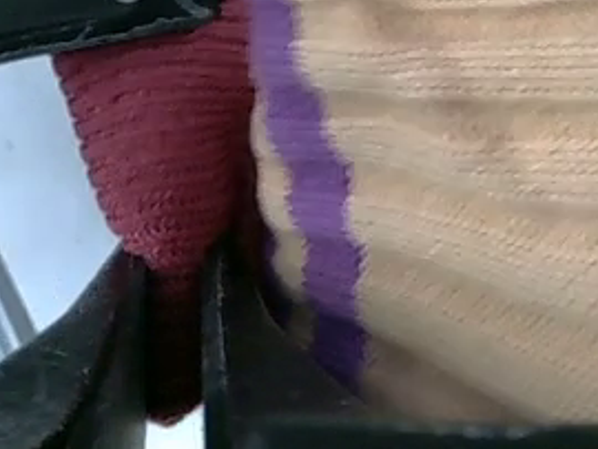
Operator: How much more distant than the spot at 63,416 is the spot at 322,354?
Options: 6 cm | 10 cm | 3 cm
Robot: 6 cm
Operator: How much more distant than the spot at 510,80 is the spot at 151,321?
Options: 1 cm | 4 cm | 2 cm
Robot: 4 cm
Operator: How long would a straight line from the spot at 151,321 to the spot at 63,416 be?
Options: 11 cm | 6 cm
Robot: 6 cm
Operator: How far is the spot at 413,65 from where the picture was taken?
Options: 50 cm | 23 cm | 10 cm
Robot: 10 cm
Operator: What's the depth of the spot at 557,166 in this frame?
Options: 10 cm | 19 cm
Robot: 10 cm
